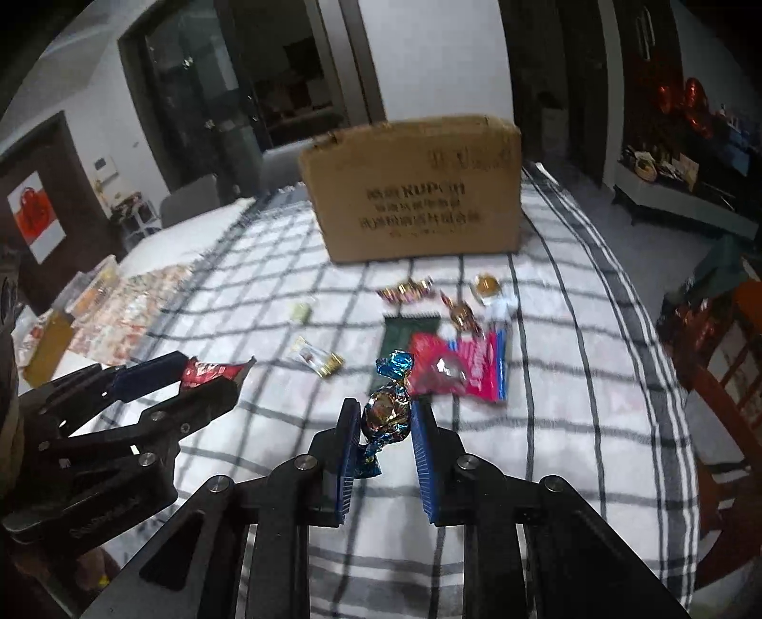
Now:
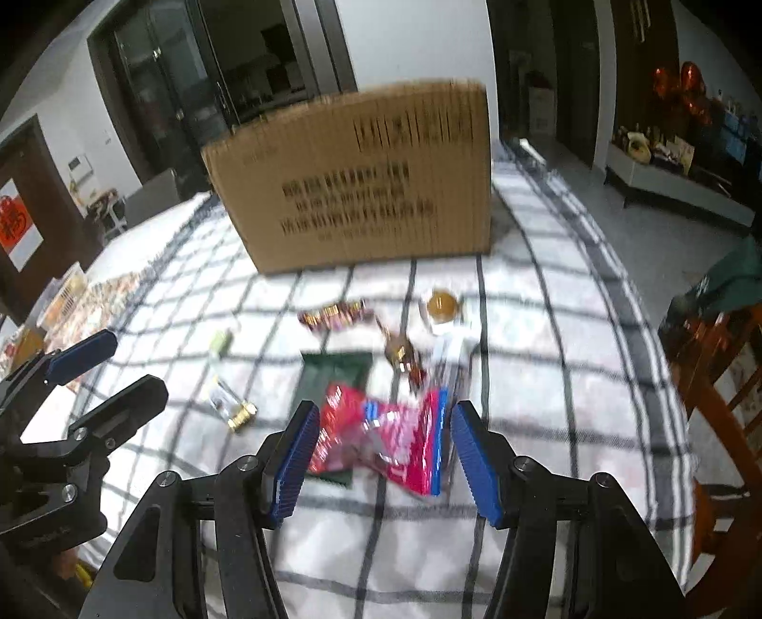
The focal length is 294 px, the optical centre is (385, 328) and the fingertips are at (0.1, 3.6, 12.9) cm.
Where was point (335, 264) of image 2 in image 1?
[398, 257]
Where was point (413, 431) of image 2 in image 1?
[483, 356]
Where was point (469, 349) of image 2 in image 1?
[510, 313]
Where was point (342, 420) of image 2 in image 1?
[428, 356]
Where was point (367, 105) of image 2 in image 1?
[439, 139]
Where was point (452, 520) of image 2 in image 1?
[510, 428]
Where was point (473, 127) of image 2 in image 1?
[511, 159]
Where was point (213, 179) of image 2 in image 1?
[304, 180]
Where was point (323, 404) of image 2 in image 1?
[408, 350]
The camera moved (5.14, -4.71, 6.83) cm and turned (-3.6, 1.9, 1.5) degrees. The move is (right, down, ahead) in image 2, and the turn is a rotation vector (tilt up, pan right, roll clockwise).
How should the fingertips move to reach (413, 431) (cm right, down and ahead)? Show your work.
Match in image 1: (483, 356)
Lens distortion: small
Corrected for the turn = (483, 356) rotated by (3.6, -1.9, -1.5) degrees = (472, 335)
Parallax in y = 335 - 431 = -96 px
Pixels from centre = 335 - 328 = 7 px
Depth = (focal length * move down - pixels from centre * move ahead) / parallax = (294 * (-4.71) - 7 * 6.83) / (-96) = (-1384.74 - 47.81) / (-96) = -1432.55 / (-96) = 14.9 cm
Right of the camera ~ 1.5 cm
Down from the camera ~ 5.5 cm
Offset = (right, down, depth) - fingertips = (1.5, 5.5, 14.9) - (0.1, 3.6, 12.9) = (1.4, 1.9, 2.0) cm
Would the fingertips close on that exact spot? no
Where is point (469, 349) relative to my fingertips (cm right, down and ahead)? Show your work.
Match in image 1: (510, 313)
Lens distortion: small
Corrected for the turn = (510, 313) rotated by (3.6, -1.9, -1.5) degrees = (499, 292)
Parallax in y = 292 - 349 = -57 px
Pixels from centre = 292 - 328 = -36 px
Depth = (focal length * move down - pixels from centre * move ahead) / parallax = (294 * (-4.71) - (-36) * 6.83) / (-57) = (-1384.74 - (-245.88)) / (-57) = -1138.86 / (-57) = 20.0 cm
Right of the camera ~ 5.9 cm
Down from the camera ~ 1.5 cm
Offset = (right, down, depth) - fingertips = (5.9, 1.5, 20.0) - (0.1, 3.6, 12.9) = (5.8, -2.1, 7.1) cm
Would the fingertips close on that exact spot? no
